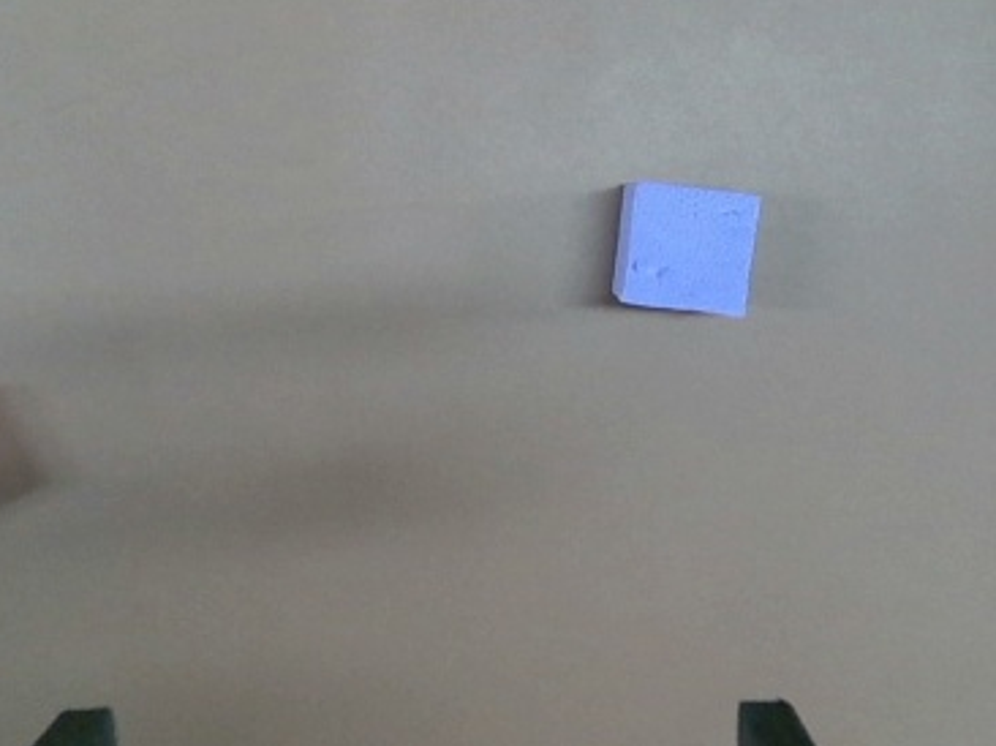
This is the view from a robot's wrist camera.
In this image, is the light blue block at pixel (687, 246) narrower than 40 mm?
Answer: Nope.
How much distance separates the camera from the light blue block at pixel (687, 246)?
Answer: Looks like 502 mm.
